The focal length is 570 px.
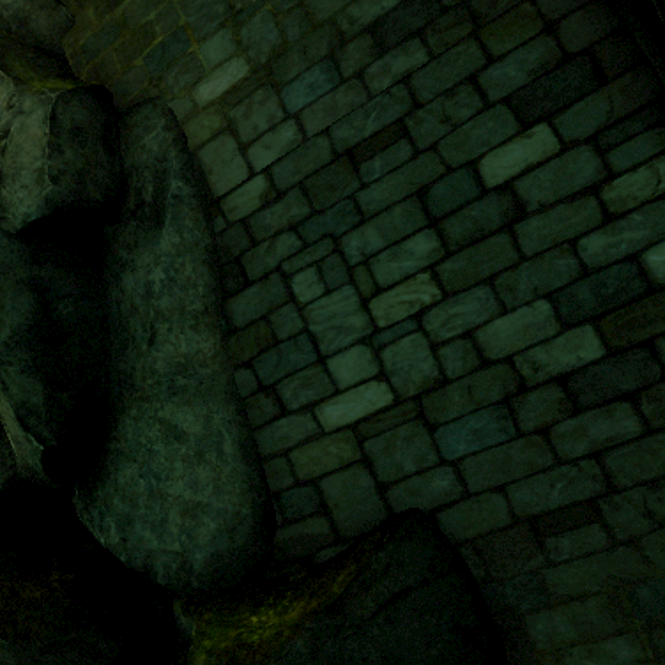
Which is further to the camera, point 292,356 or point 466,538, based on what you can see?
point 292,356

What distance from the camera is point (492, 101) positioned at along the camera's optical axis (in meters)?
6.49

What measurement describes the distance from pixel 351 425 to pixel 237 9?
585 cm

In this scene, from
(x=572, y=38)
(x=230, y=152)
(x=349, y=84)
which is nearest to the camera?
(x=572, y=38)

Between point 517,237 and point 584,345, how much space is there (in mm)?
1387

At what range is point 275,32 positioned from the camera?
7.40 m

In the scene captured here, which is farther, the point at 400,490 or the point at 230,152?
the point at 230,152

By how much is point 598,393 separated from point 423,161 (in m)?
3.28

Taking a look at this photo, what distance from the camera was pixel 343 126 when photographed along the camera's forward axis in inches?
280

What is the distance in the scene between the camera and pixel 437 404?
22.4ft

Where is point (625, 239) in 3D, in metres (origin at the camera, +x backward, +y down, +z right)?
(-6.09, -1.00, 3.10)

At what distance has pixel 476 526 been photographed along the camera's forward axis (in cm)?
673

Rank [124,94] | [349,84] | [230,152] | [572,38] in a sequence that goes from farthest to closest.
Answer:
1. [124,94]
2. [230,152]
3. [349,84]
4. [572,38]

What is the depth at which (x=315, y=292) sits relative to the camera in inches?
288

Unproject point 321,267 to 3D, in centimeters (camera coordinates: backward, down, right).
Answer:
(-729, -84, -16)

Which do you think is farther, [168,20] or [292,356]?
[168,20]

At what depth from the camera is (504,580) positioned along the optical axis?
21.8ft

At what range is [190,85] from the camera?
310 inches

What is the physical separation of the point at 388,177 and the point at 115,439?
5.19 metres

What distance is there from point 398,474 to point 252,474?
6.51 feet

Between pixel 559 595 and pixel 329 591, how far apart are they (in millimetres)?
2517

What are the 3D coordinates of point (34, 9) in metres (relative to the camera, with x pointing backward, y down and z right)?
(-8.70, -5.20, -4.81)

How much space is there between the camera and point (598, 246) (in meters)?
6.18
